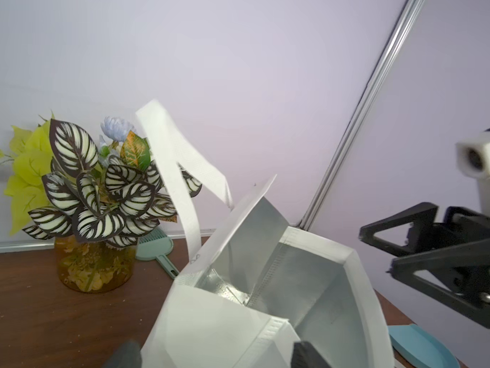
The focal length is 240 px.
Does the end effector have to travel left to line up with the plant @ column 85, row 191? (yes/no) yes
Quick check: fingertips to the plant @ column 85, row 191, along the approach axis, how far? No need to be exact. About 19 cm.
